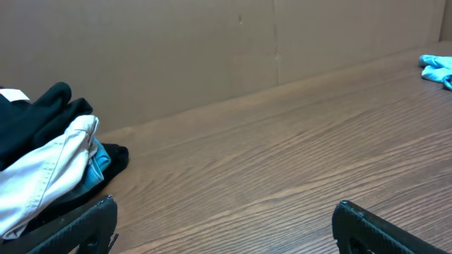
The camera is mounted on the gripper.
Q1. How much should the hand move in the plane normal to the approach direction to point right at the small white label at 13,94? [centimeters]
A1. 32.1 centimeters to the left / 3.4 centimeters down

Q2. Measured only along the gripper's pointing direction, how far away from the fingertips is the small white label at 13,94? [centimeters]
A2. 25.5 centimeters

